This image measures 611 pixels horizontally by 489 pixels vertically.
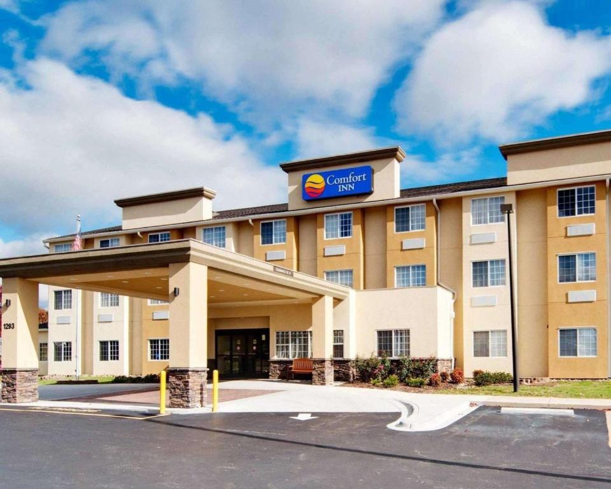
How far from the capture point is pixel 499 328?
30422 mm

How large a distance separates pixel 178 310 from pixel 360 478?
1049 centimetres

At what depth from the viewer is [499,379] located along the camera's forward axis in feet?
93.5

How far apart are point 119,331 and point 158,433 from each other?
1001 inches

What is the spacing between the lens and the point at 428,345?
95.3ft

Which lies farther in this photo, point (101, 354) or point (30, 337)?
point (101, 354)

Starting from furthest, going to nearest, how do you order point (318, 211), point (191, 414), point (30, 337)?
point (318, 211) → point (30, 337) → point (191, 414)

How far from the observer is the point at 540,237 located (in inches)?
1185

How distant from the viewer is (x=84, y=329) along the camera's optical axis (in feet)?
133

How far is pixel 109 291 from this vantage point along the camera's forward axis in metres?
27.4

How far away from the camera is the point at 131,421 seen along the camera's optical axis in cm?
1722

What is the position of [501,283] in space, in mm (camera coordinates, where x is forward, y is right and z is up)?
(30672, 9034, -1777)

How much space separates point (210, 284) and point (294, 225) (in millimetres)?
10723

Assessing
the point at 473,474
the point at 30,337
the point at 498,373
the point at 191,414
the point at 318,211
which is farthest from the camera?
the point at 318,211

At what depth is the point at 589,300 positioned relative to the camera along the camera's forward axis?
28.6m

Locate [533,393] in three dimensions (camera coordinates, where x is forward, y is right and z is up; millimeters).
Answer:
(23844, 8187, -5333)

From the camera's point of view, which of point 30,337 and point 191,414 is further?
point 30,337

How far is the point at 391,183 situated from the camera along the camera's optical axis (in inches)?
1303

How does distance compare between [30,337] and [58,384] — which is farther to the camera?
[58,384]

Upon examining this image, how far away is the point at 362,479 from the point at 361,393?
47.3 ft

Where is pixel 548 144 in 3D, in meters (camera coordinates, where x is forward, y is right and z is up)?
(29.91, 10.93, 4.48)

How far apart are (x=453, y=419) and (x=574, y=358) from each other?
13446 mm

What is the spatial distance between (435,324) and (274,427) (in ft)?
47.3
